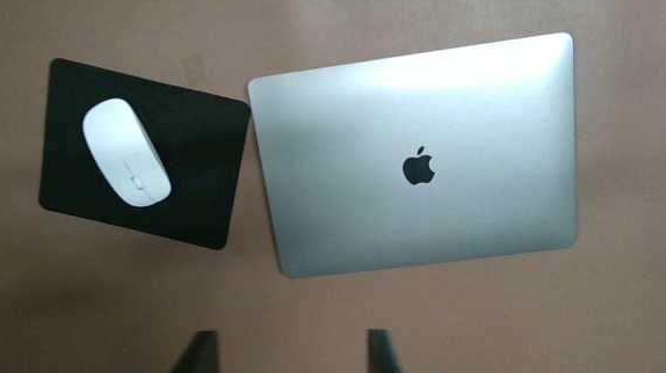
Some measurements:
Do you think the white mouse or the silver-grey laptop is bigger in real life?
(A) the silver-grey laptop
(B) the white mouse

(A)

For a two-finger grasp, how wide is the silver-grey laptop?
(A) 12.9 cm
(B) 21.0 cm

(B)

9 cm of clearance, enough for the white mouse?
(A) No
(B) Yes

(B)

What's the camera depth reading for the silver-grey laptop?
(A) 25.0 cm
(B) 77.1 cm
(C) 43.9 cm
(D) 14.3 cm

(C)

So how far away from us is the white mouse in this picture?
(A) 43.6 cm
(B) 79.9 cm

(A)

